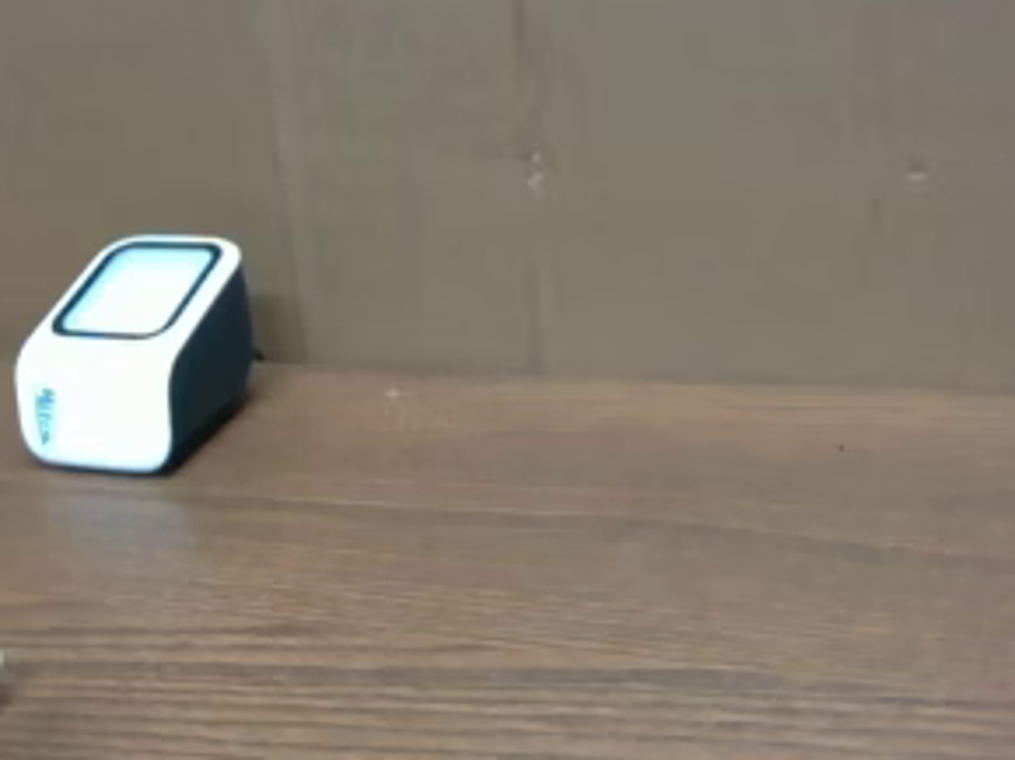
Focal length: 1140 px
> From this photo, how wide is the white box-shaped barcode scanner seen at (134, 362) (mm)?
120
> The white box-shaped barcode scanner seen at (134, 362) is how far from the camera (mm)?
553
